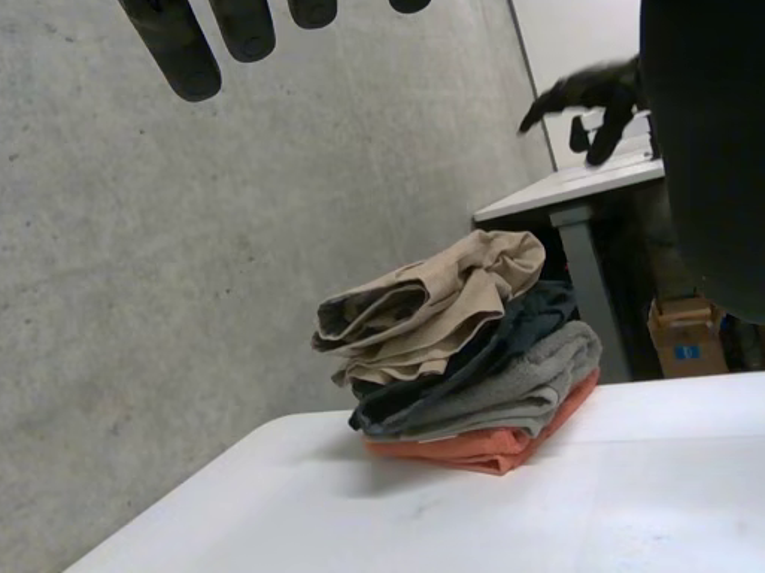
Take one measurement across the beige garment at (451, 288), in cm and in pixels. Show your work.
Physical span ≈ 24.8 cm
Edges: (320, 350), (542, 246)
Span in the image = √((542 − 320)² + (350 − 246)²) = 245 px
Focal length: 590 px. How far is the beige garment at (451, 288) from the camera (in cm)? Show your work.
Depth = focal length × physical span / span in the image = 590 × 24.8 / 245 = 59.7 cm
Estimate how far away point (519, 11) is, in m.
2.530
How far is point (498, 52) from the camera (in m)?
2.379
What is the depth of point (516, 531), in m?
0.455
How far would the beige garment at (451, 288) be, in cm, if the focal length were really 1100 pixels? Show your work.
Depth = focal length × physical span / span in the image = 1100 × 24.8 / 245 = 111.3 cm
